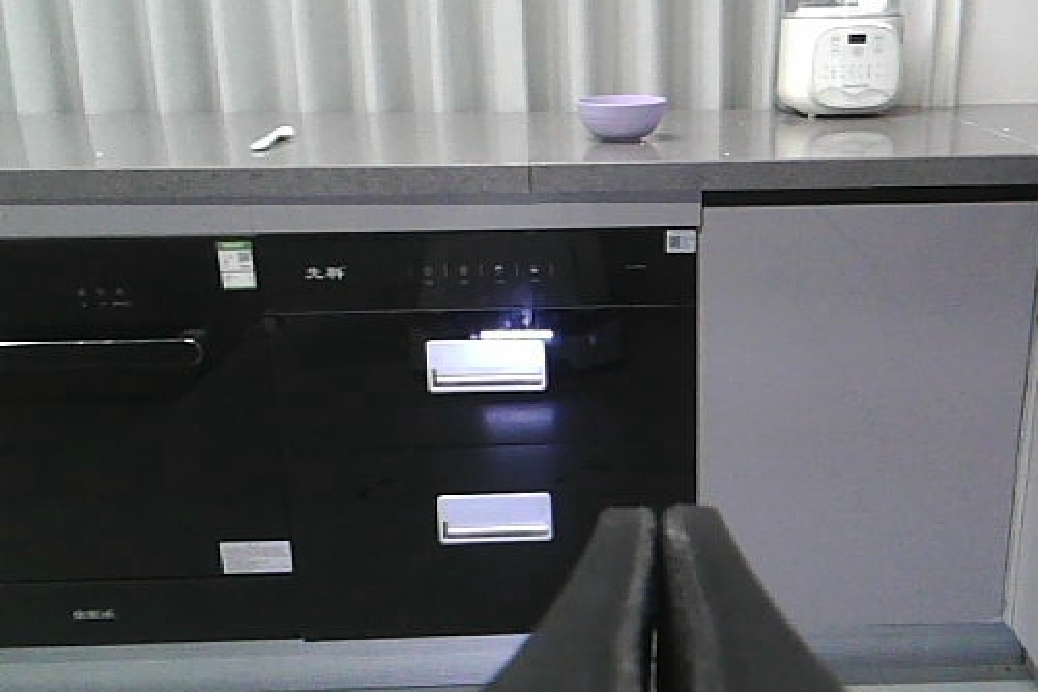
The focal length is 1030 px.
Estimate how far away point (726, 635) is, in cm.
8.8
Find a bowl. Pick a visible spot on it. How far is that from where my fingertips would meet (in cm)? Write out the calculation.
Where the fingertips would meet: pixel (665, 581), depth ~ 12.0 cm
Bowl: pixel (618, 119), depth ~ 146.1 cm
Ahead = object depth - fingertip depth = 146.1 - 12.0 = 134.1 cm
Right of the fingertips ~ -6.5 cm
Down from the fingertips ~ -32.3 cm
Straight-line distance = sqrt(ahead**2 + right**2 + down**2) = sqrt(134.1**2 + (-6.5)**2 + (-32.3)**2) = 138.1 cm
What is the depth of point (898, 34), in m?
1.70
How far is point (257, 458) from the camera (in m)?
1.44
